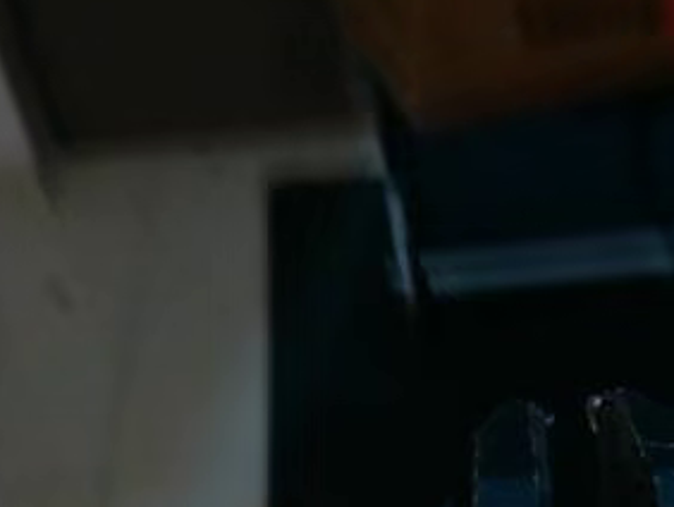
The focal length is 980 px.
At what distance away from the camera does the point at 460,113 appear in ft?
2.79

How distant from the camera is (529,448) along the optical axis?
0.09m

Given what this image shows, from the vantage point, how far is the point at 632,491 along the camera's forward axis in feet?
0.27

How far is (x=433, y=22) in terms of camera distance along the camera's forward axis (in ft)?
2.61
